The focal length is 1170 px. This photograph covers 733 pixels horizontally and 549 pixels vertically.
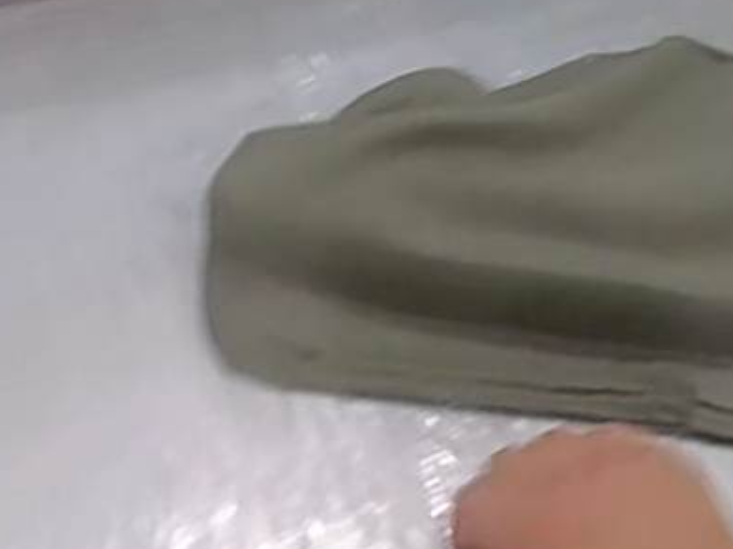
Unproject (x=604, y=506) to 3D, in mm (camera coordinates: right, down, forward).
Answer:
(85, 81, 426)

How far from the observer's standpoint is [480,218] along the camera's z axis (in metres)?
0.942

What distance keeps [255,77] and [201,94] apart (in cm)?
5.4

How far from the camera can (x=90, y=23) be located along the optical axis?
119.2cm

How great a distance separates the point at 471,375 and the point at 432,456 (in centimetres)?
7.4

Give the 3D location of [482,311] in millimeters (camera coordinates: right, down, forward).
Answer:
(95, 28, 948)

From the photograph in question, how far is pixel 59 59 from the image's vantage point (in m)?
1.158

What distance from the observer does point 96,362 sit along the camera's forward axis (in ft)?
3.229

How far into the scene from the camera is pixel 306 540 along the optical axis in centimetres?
87.4

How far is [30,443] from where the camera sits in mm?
946

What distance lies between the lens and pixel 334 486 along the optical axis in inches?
35.29

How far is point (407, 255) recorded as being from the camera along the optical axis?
0.953m

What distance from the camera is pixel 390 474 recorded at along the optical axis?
900 millimetres

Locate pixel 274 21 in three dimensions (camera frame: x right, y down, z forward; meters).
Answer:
(-0.091, -0.253, 1.158)

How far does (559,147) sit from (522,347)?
0.532 ft
